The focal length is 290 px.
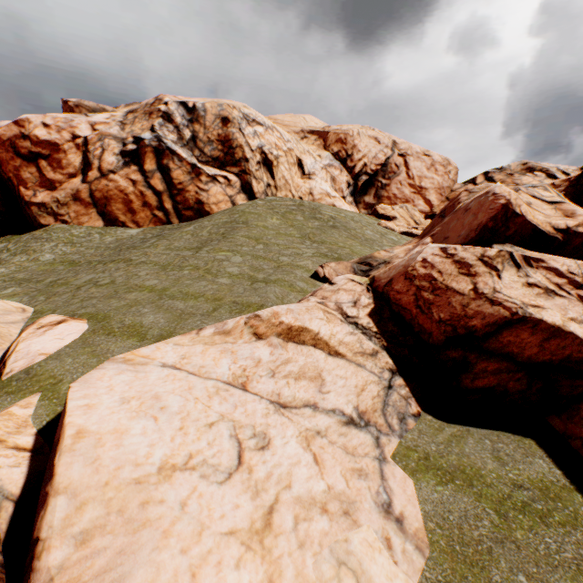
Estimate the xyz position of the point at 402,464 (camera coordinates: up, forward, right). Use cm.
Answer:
(-405, 684, 260)

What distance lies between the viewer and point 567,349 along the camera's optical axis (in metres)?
7.39

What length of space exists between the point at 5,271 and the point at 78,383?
21767mm

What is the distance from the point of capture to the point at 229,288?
13.9 meters

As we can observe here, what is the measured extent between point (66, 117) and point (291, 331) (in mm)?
36095

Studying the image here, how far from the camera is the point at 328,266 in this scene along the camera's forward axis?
1598cm

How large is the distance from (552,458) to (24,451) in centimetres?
1145

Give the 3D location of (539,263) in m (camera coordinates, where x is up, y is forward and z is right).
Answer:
(0.88, 9.23, 7.86)

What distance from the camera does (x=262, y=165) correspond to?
3550cm

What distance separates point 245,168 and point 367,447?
32337 millimetres

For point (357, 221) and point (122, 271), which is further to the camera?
point (357, 221)

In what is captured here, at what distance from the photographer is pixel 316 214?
29844mm

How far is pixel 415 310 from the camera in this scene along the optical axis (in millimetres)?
9742

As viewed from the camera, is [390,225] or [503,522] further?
[390,225]

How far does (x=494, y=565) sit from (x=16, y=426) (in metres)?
9.70

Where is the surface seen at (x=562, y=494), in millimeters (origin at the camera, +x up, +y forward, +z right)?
(-4112, 5914, 5498)

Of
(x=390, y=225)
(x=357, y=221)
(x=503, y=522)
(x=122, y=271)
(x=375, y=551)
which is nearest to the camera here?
(x=375, y=551)

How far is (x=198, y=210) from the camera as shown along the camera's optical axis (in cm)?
3122

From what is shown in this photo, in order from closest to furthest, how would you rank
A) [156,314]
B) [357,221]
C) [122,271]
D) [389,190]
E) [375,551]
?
[375,551] → [156,314] → [122,271] → [357,221] → [389,190]

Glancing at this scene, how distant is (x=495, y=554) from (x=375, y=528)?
2.03 m

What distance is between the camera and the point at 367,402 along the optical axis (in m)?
8.12

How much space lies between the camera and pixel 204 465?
17.8 ft

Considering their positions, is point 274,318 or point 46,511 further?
point 274,318
